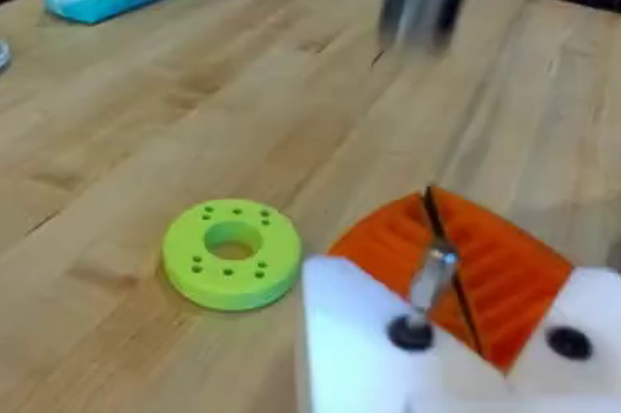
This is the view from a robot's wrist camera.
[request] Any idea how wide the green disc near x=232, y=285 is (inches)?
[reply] Somewhere near 3.3 in.
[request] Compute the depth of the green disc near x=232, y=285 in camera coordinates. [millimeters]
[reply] Close to 360 mm.
